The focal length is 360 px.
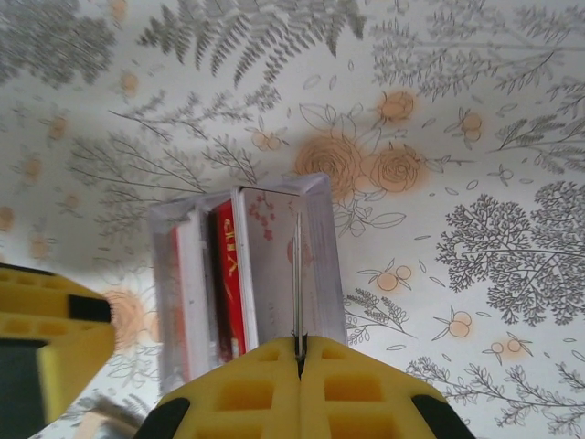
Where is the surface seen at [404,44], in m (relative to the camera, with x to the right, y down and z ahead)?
(0.068, -0.109, 0.221)

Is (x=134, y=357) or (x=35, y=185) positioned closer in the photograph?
(x=134, y=357)

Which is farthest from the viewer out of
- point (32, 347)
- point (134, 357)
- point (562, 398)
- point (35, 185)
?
point (35, 185)

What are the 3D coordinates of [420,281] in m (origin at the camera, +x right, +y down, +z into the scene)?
(0.073, 0.036, 0.209)

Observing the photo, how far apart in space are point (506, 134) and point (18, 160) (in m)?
0.332

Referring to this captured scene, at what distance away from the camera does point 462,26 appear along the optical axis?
21.6 cm

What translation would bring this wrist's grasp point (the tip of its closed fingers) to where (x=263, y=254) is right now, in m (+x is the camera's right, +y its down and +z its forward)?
(-0.015, -0.021, 0.059)

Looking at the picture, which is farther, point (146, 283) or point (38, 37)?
point (38, 37)

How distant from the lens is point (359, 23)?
8.91 inches

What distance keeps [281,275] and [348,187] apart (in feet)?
0.273

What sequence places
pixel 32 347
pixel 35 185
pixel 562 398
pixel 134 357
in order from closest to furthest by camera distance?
1. pixel 32 347
2. pixel 562 398
3. pixel 134 357
4. pixel 35 185

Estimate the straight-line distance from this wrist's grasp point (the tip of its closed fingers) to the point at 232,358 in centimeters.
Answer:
10.2

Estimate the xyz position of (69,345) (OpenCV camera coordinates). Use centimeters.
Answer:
(-9.1, 5.1, 14.2)

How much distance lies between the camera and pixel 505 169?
20.6cm

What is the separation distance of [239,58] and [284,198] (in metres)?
0.122

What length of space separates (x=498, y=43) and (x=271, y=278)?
0.638 ft

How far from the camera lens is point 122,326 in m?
0.237

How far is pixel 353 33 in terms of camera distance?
227 millimetres

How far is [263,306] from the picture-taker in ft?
0.481

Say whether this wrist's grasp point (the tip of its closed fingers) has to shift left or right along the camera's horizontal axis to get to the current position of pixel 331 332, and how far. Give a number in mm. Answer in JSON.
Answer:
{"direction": "right", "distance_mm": 20}

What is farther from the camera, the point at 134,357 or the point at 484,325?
the point at 134,357

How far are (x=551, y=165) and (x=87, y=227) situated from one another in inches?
11.71

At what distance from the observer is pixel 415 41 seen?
0.721ft

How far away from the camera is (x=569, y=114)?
7.99 inches

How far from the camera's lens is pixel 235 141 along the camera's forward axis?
23.4 cm

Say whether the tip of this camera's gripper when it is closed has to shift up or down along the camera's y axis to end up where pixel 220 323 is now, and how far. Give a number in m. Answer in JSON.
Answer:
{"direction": "down", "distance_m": 0.020}

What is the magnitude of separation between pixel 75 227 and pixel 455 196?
252 mm
